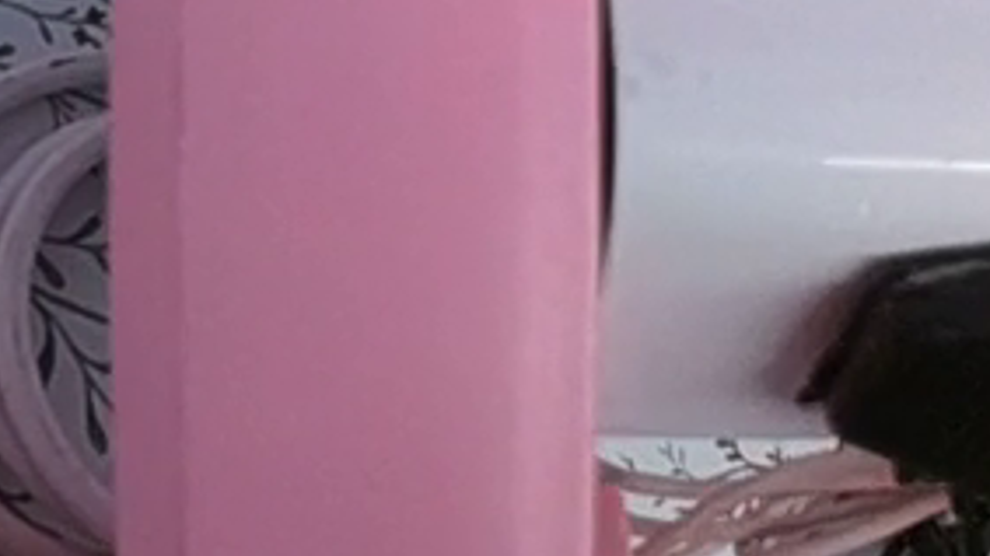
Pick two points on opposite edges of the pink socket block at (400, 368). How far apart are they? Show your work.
True span ≈ 2.8 cm
Endpoints: (118, 371), (594, 367)
Span in the image = √((594 - 118)² + (371 - 367)²) = 476 px
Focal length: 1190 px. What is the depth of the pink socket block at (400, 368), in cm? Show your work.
Depth = focal length · true span / span in the image = 1190 · 2.8 / 476 = 7.0 cm
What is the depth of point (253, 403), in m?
0.069
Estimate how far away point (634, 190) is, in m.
0.069
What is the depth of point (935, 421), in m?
0.072
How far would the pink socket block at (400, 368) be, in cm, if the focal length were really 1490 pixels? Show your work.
Depth = focal length · true span / span in the image = 1490 · 2.8 / 476 = 8.8 cm
